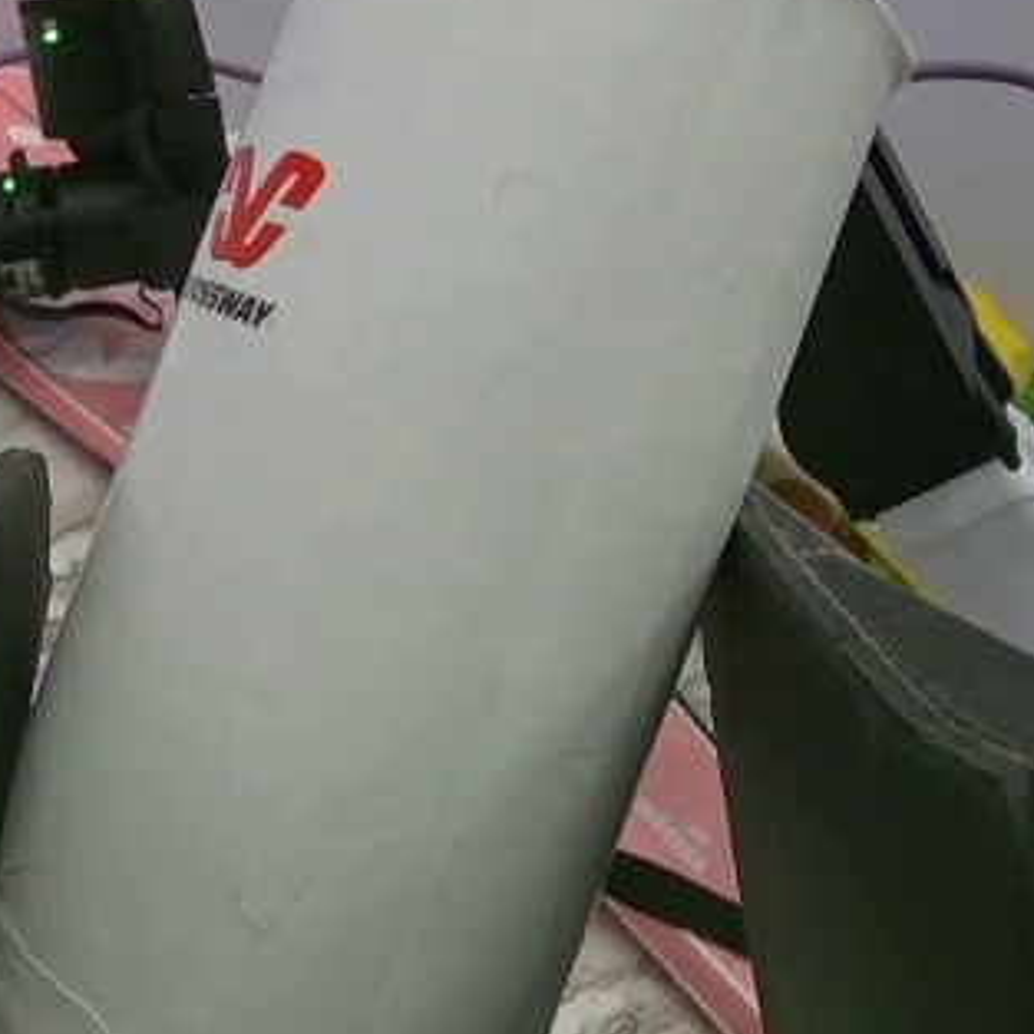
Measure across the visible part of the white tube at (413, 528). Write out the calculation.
Physical size ≈ 5.5 cm
Opposite edges: (136, 428), (692, 630)
Size in pixels = √((692 - 136)² + (630 - 428)²) = 592 px
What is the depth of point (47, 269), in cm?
54.4
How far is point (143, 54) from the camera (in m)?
0.517
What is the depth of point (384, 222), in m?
0.110
